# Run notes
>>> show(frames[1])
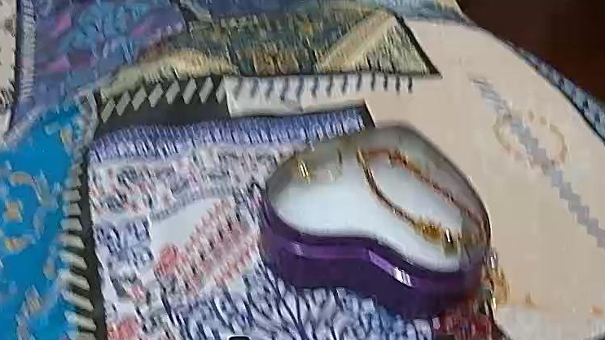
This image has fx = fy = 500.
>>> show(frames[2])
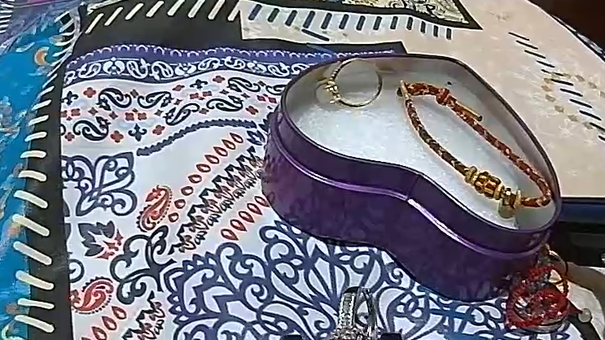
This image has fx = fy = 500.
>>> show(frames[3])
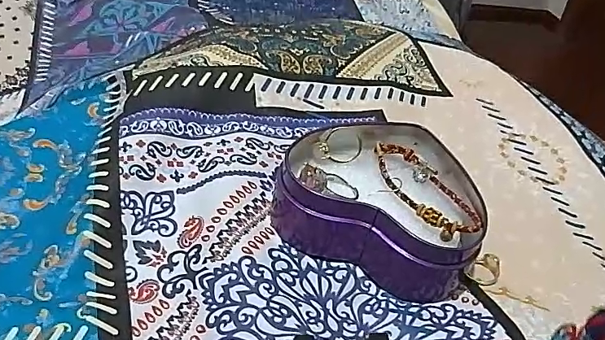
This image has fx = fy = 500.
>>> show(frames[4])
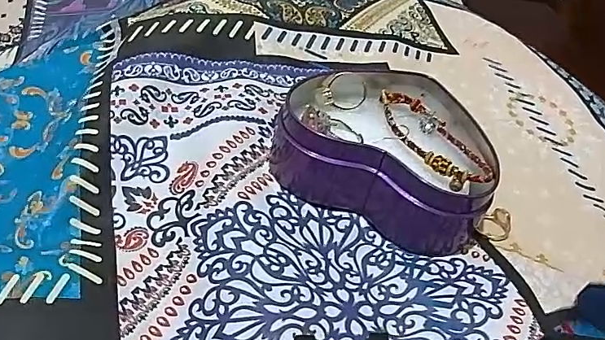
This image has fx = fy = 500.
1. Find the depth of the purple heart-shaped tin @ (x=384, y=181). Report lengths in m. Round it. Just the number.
0.20
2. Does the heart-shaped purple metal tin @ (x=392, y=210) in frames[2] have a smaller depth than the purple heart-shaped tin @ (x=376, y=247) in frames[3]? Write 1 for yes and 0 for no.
1
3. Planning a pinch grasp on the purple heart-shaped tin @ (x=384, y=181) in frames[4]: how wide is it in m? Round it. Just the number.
0.10
